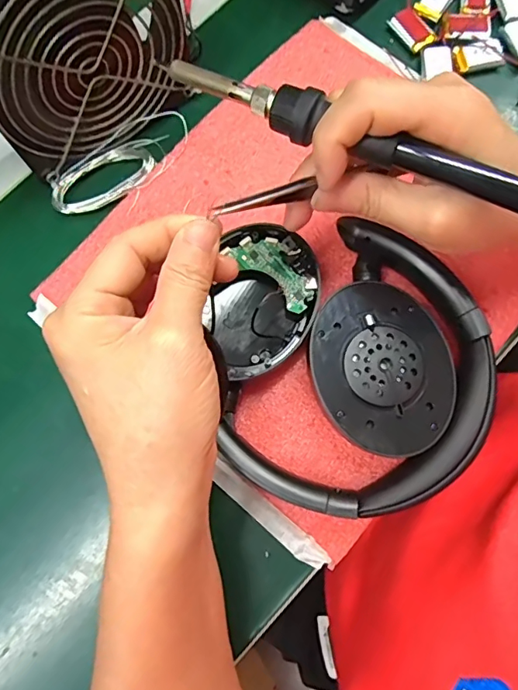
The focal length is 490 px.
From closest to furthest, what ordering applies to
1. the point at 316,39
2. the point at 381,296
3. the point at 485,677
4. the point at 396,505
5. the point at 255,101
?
1. the point at 485,677
2. the point at 255,101
3. the point at 396,505
4. the point at 381,296
5. the point at 316,39

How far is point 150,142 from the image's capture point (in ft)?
1.039

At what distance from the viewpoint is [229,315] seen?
11.34 inches

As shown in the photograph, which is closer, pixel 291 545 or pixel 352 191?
pixel 352 191

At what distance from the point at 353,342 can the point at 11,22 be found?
219 mm

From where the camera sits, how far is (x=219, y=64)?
33.9cm

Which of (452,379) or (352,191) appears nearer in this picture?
(352,191)

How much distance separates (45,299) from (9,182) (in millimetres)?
92

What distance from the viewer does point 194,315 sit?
185mm

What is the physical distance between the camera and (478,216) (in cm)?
20.7

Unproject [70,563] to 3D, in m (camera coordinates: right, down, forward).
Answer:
(-0.104, 0.120, 0.267)

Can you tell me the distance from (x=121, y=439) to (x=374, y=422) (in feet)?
0.421

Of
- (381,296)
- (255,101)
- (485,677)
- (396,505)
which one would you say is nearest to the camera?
(485,677)

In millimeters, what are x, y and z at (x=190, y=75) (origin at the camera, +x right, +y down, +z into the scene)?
(-31, -123, 224)

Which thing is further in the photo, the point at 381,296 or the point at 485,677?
the point at 381,296

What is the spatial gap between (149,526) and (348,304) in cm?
14.8

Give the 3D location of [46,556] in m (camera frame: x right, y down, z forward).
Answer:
(-0.118, 0.117, 0.268)

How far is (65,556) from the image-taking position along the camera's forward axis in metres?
0.268

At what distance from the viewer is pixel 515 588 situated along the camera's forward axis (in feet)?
0.649

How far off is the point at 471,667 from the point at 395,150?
204 mm

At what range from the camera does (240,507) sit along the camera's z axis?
27.2 centimetres

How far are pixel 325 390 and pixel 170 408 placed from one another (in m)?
0.099

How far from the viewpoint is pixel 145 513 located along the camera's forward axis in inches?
7.11
